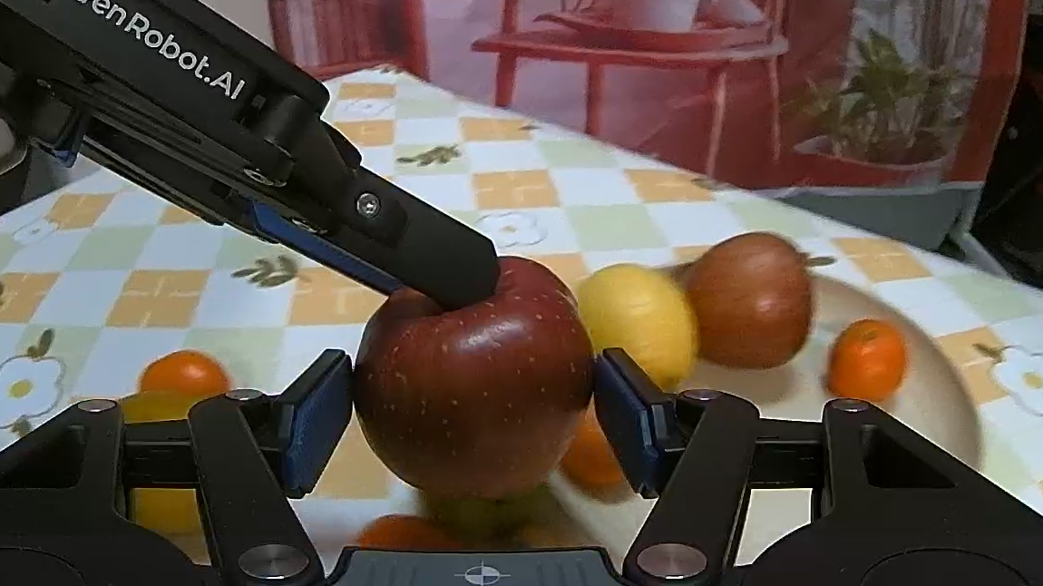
Q1. Taking error as where the robot ended minus where it should be, in image x increasing rightward: if it should be at the small orange at (870, 354) but ended at the red apple at (472, 403), is the error negative or positive? Format: JSON
A1. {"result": "negative"}

Q2. A gripper starting at the camera moves straight at a fixed speed. Which of the red apple at (472, 403) or the small orange at (870, 354) takes more time to reach? Format: JSON
A2. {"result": "the small orange"}

Q3. To wedge a folded napkin into the gap between the small orange at (870, 354) and the red apple at (472, 403), which side of the small orange at (870, 354) should it go against, from the camera's view: left or right? Format: JSON
A3. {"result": "left"}

Q4. Suppose someone insists the small orange at (870, 354) is not closer to the camera than the red apple at (472, 403). Are they right or wrong? Format: JSON
A4. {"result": "right"}

